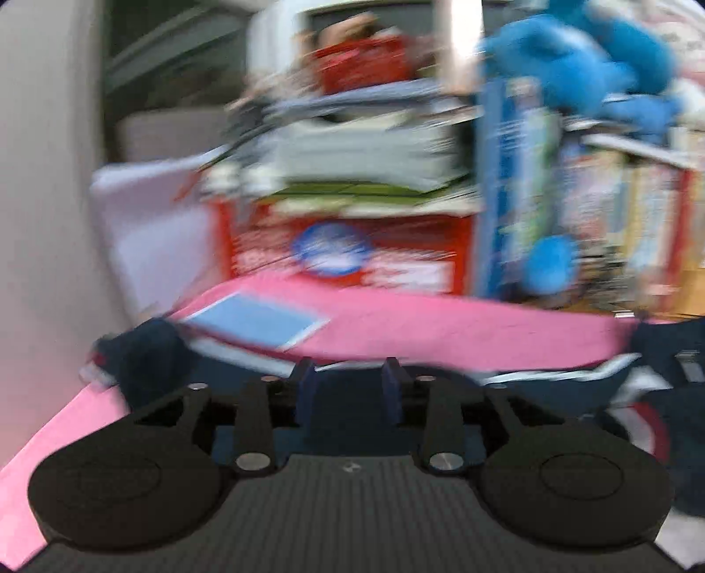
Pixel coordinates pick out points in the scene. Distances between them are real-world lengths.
The spot at column 143, row 355 to the spot at column 196, row 227, how far? Tell me briefly.

approx 22.8 cm

Need depth of the spot at column 514, row 165 from the camera. Tell me briefly.

Its depth is about 33.6 cm.

is the spot at column 196, row 227 further away than 30 cm from cam
True or false?

True

Who is nearer to the camera, the spot at column 517, row 192 or the spot at column 570, row 399? Answer in a sentence.

It looks like the spot at column 570, row 399 is nearer.

